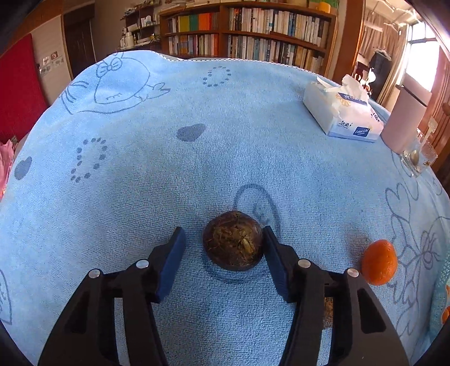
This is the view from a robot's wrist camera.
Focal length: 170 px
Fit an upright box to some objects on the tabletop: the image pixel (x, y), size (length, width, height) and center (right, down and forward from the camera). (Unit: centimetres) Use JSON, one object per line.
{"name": "dark brown round fruit", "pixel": [232, 240], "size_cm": [3.9, 3.6, 2.1], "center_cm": [0.6, 3.9, 10.8]}

